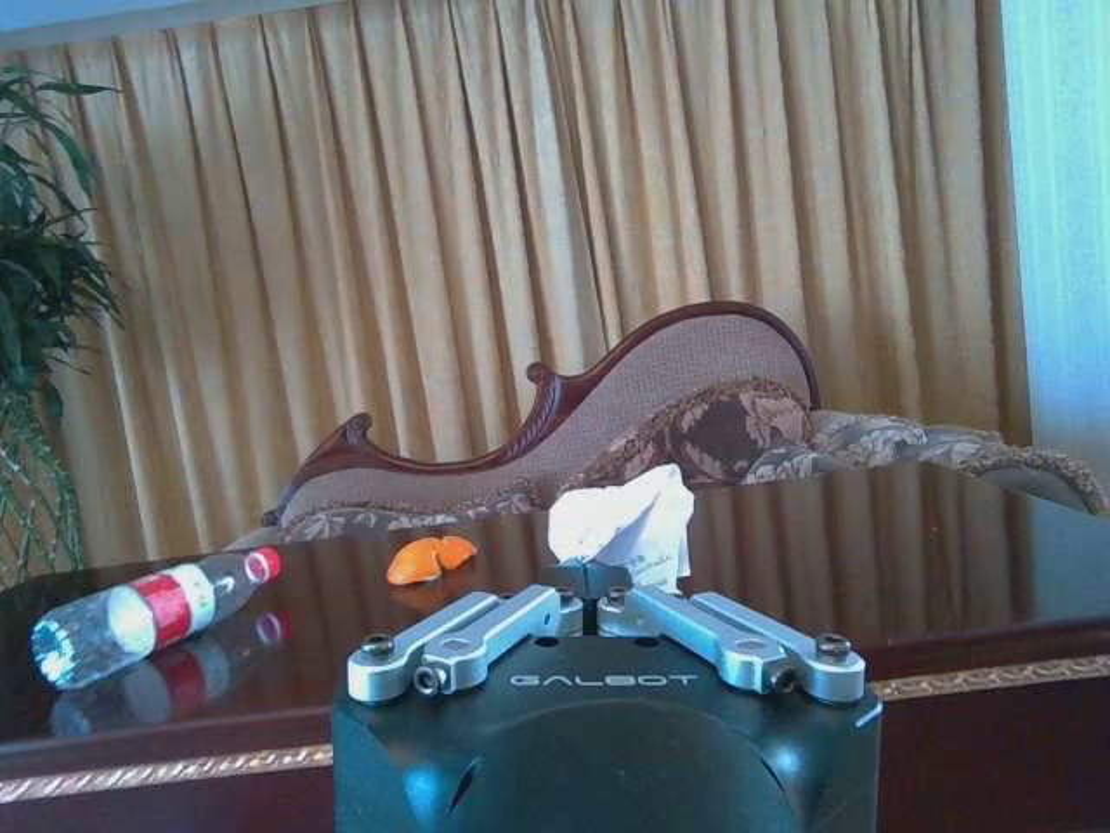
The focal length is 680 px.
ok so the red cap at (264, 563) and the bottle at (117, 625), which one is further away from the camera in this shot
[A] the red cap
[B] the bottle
A
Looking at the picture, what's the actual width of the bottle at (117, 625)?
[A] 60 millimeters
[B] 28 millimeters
A
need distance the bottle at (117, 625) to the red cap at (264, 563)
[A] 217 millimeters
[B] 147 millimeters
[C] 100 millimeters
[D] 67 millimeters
B
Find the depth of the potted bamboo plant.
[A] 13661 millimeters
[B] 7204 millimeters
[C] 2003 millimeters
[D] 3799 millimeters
C
